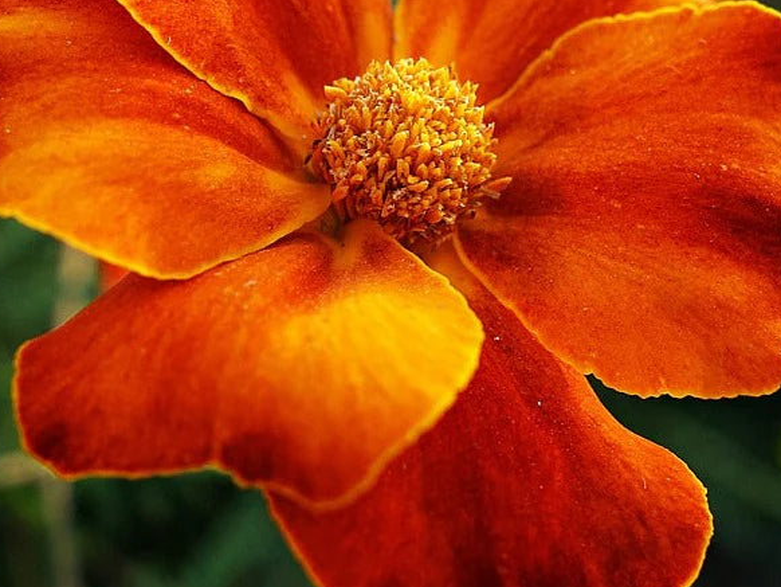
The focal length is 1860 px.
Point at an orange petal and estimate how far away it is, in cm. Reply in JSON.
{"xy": [254, 367], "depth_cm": 8.6}
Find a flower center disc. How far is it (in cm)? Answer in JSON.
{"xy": [404, 148], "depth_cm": 10.0}
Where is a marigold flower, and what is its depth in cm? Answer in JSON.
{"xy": [397, 218], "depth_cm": 10.1}
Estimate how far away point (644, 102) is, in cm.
10.1
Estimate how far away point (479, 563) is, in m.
0.09
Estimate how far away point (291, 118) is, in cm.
10.3
